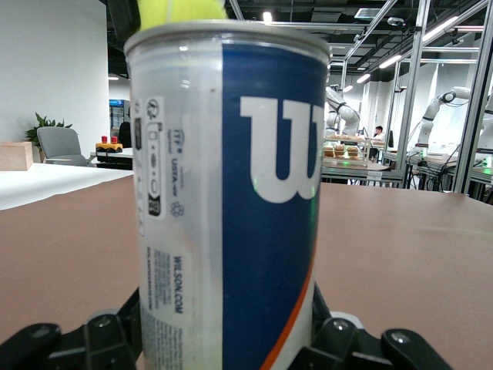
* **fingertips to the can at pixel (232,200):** 9.7 cm.
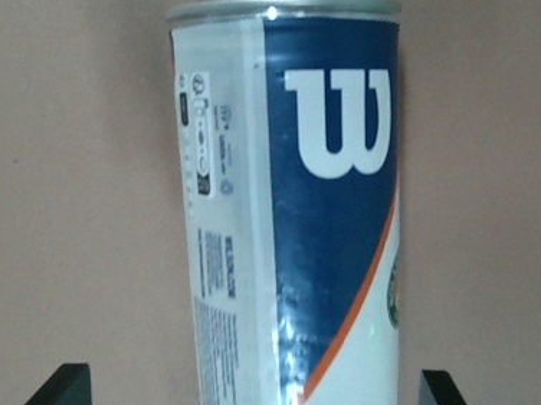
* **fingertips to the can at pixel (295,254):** 4.5 cm.
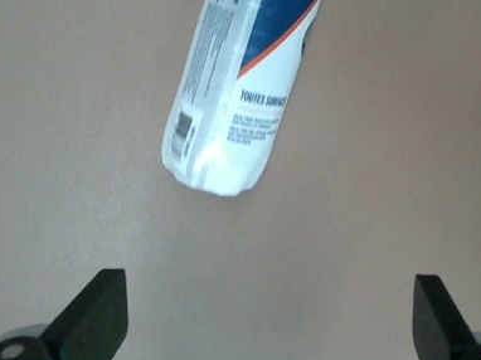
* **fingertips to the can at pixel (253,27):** 17.8 cm.
